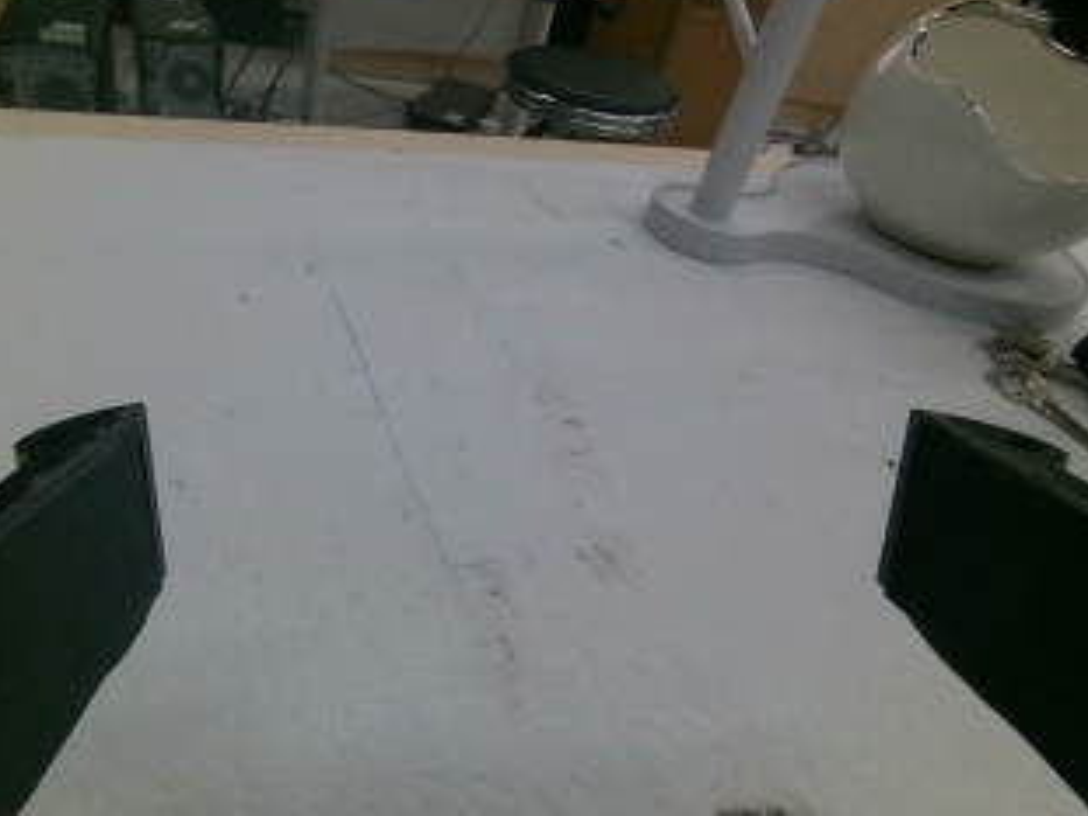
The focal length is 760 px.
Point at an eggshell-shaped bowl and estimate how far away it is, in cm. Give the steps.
Pixel: (1002, 155)
Opposite edges: (891, 46), (1084, 239)
Size in the image = sqrt((1084 - 891)^2 + (239 - 46)^2) = 273 px
Actual size ≈ 12.6 cm
Distance from the camera = focal length * actual size / size in the image = 760 * 12.6 / 273 = 35.1 cm
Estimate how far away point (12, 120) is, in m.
0.389
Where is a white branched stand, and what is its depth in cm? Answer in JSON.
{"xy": [792, 222], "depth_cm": 38.9}
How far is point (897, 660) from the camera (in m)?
0.199
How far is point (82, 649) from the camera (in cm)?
7.1
